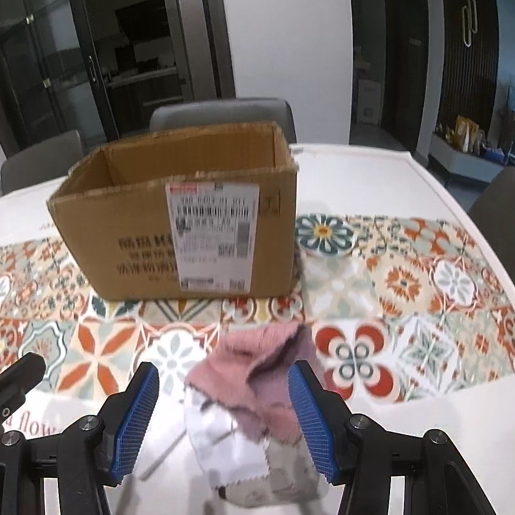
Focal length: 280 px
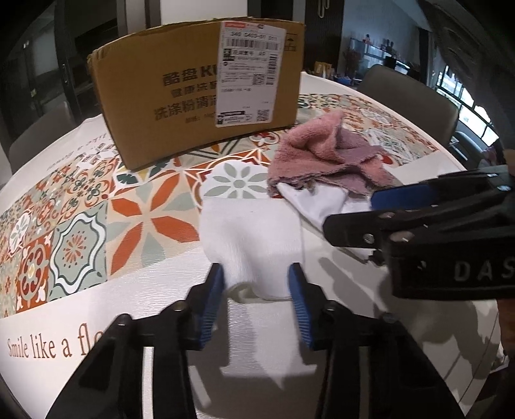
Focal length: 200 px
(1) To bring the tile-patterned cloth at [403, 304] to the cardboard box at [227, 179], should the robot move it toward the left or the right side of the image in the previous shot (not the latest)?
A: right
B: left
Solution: B: left
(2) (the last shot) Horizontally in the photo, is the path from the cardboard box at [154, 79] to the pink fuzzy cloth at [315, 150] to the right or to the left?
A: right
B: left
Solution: A: right
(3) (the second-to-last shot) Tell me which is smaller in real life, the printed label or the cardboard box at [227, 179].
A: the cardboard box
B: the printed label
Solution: B: the printed label
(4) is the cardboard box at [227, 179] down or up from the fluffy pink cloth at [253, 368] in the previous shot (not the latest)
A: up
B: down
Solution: A: up
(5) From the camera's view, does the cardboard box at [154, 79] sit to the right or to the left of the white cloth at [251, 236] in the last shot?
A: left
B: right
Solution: A: left
